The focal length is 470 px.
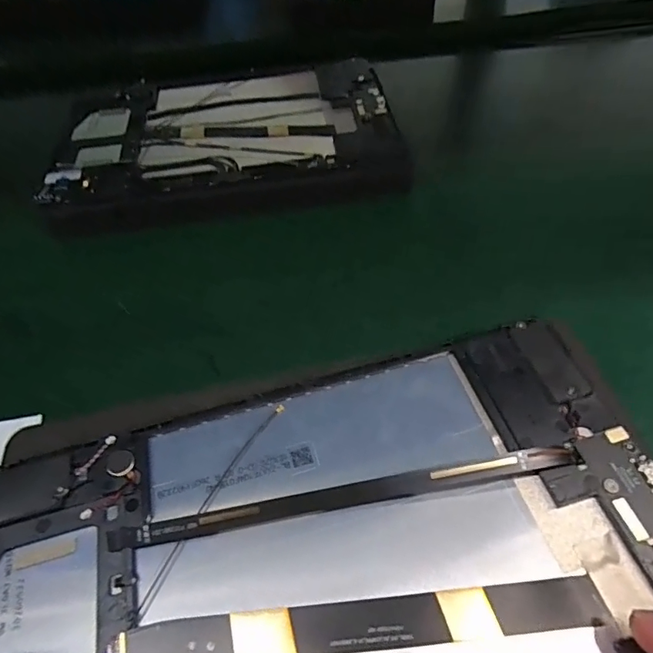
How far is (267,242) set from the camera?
29.6 cm

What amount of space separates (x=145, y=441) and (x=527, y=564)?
0.474ft

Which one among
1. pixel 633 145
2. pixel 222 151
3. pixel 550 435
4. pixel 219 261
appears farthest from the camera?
pixel 633 145

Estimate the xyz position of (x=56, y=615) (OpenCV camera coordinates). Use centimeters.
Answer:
(-8.7, 9.3, 15.1)

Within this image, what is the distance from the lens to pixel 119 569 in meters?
0.157

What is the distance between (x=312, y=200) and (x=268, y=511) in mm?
204

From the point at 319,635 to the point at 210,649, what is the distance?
0.033 m

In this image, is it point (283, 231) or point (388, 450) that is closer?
point (388, 450)

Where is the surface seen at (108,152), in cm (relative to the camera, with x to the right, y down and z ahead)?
(-15.7, -12.6, 33.7)

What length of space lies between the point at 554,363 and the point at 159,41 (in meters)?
0.579

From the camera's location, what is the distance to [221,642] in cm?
14.3

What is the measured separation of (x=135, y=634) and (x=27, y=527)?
0.057 metres

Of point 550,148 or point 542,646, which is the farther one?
point 550,148

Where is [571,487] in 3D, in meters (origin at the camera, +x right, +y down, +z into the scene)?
(0.085, 0.056, 0.162)

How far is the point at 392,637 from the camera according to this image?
14.2 centimetres

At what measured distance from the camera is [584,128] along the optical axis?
0.599 meters

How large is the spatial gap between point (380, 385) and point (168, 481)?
9.1cm

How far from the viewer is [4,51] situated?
0.557 m

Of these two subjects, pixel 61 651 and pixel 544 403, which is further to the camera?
pixel 544 403

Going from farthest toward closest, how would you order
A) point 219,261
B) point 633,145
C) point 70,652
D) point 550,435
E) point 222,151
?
point 633,145 → point 222,151 → point 219,261 → point 550,435 → point 70,652

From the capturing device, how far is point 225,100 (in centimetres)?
37.1

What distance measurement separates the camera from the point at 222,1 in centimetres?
96.0

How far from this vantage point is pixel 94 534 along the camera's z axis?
0.164 m
